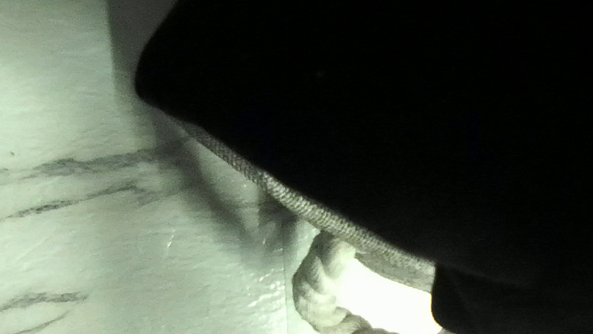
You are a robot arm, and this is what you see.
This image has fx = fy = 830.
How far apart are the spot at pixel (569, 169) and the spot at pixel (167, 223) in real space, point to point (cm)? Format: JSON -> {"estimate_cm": 29}
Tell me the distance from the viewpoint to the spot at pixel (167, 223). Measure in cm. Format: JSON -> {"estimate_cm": 38}
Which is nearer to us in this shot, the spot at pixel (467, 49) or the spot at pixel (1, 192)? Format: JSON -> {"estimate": "spot at pixel (467, 49)"}
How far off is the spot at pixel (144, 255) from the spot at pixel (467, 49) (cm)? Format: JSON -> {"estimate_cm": 29}
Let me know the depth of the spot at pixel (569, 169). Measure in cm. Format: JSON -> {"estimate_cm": 11}
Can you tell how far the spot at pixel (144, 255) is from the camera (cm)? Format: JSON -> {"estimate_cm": 38}
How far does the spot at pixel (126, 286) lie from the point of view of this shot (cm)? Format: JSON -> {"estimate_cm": 38}
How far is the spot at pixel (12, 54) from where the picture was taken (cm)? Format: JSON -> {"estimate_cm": 36}
